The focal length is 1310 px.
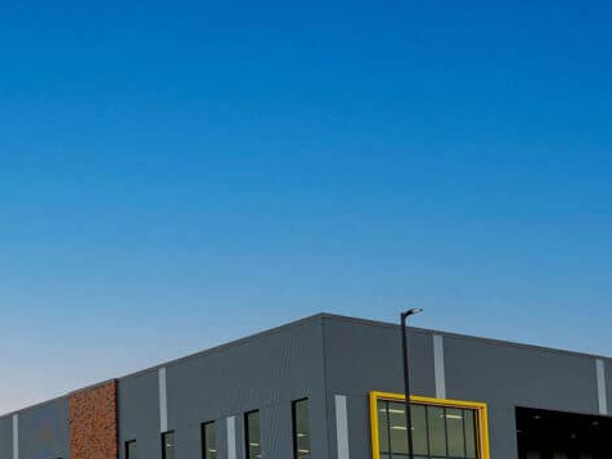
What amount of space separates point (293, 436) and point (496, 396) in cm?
927

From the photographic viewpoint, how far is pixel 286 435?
154 feet

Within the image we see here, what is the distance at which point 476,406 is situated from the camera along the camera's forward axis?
5015 centimetres

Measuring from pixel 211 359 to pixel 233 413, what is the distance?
8.26ft

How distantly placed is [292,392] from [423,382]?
521 centimetres

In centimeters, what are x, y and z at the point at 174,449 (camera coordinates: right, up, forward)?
(-529, -884, 5212)

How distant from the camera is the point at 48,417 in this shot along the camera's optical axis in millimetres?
60872

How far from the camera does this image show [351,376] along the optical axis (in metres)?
46.3

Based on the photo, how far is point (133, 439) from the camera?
2138 inches

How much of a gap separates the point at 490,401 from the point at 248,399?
31.6 feet

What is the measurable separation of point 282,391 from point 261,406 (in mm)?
1348

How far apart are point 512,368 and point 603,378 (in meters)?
6.23

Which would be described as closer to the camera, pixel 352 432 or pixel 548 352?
pixel 352 432

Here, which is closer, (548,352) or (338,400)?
(338,400)

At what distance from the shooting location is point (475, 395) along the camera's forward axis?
1985 inches

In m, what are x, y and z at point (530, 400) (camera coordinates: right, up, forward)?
(9.08, -6.94, 52.89)

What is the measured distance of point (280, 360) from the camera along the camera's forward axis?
47.6 m

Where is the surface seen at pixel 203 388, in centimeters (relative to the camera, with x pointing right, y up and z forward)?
(-399, -624, 5081)

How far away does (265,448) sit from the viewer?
4766cm

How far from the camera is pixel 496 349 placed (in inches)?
2049
